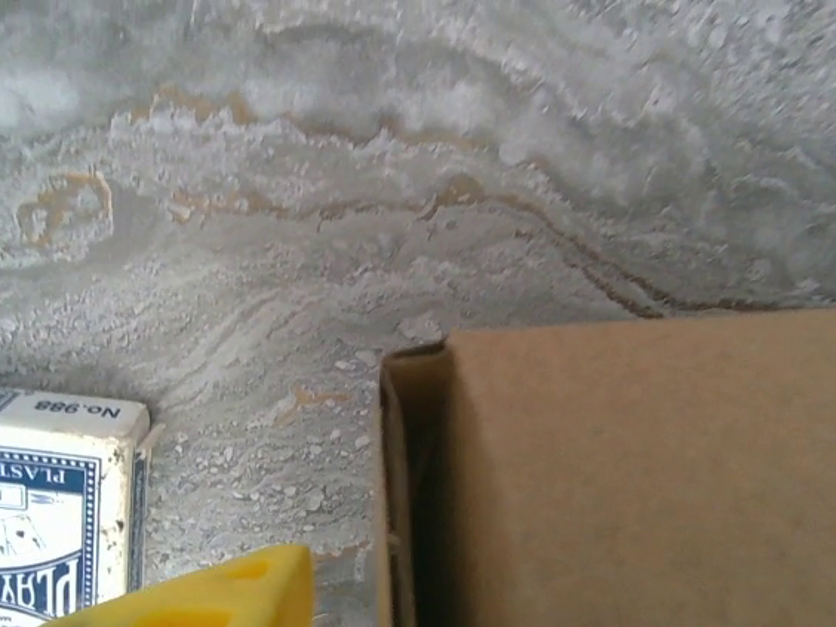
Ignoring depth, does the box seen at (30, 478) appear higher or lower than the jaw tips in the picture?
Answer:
higher
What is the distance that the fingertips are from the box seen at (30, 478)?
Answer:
3.6 inches
